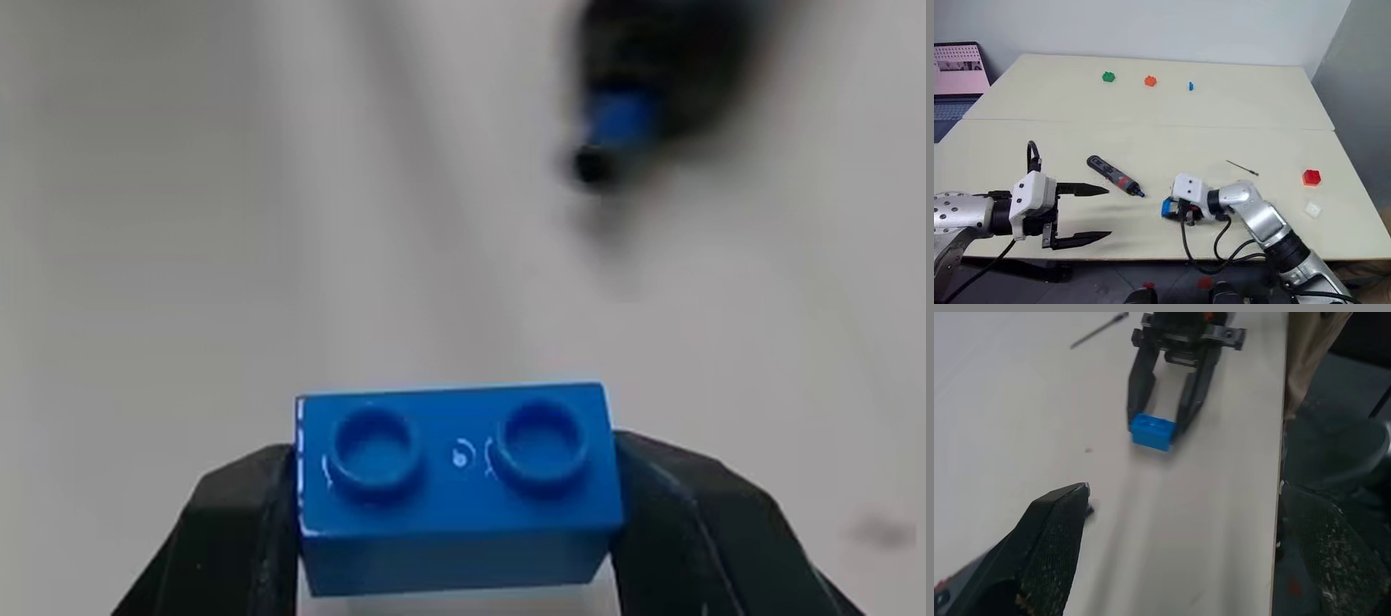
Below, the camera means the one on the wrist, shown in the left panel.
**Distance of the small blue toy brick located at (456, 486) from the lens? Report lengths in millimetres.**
92 mm.

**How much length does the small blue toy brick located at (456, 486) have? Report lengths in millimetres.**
30 mm.

